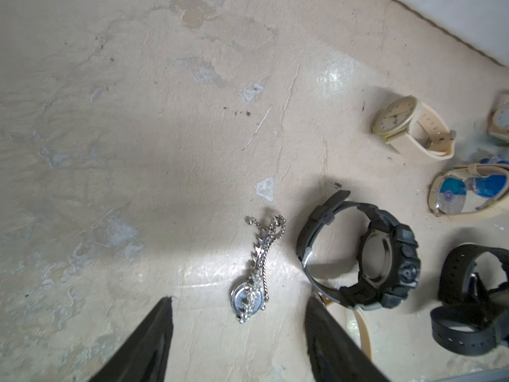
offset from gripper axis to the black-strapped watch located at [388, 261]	Right: 10.2 centimetres, down: 2.2 centimetres.
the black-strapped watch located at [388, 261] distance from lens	14.7 centimetres.
